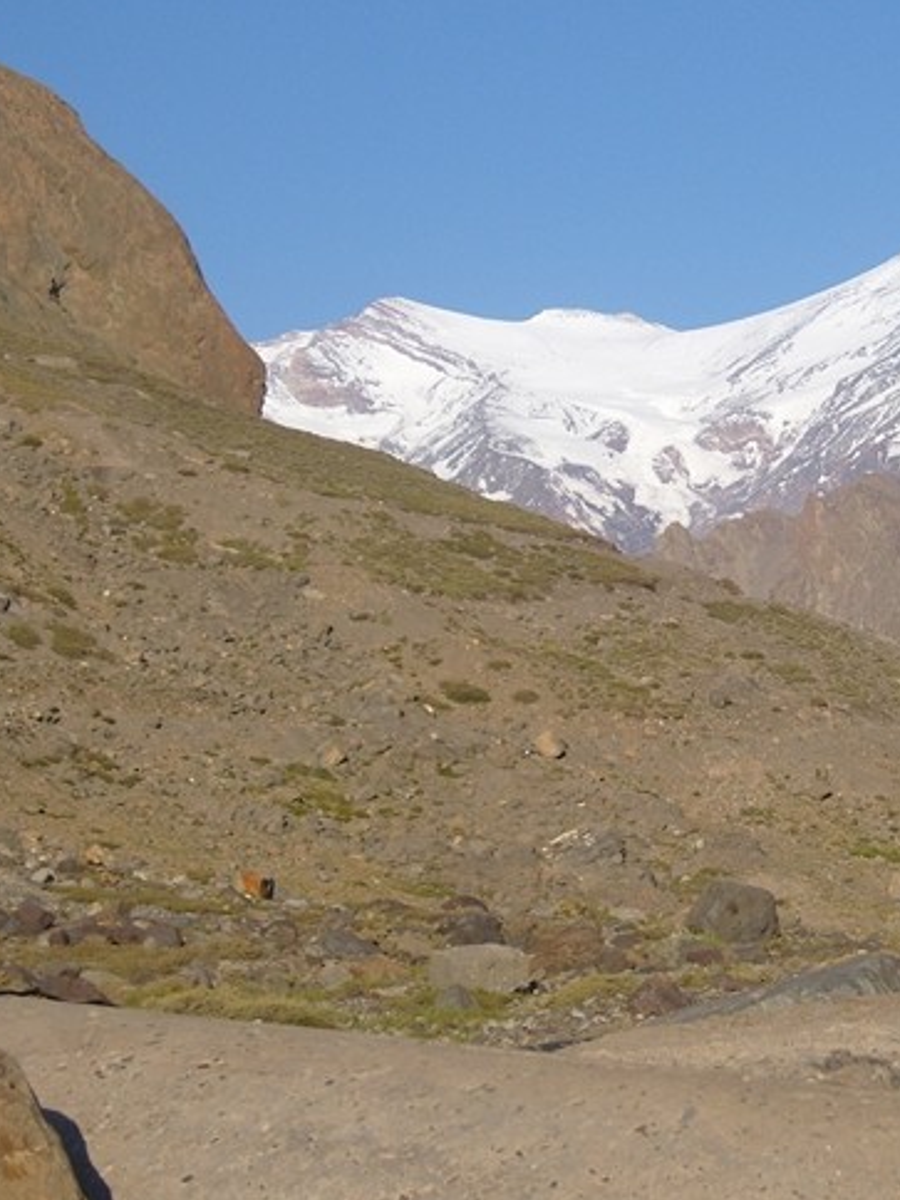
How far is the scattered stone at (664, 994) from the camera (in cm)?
1312.9
